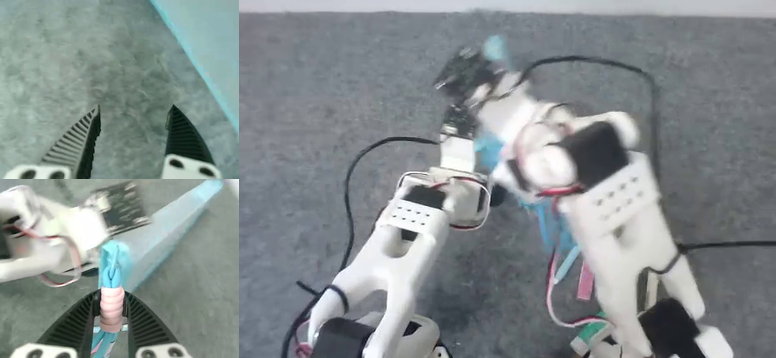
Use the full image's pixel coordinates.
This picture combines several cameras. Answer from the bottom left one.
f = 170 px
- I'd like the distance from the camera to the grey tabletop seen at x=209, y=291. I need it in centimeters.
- 34.7 centimeters
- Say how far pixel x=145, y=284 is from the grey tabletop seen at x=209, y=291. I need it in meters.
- 0.138 meters
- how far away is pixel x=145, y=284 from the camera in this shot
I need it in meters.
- 0.319 meters
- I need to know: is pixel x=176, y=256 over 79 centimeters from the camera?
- no
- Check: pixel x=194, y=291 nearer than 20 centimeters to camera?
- no
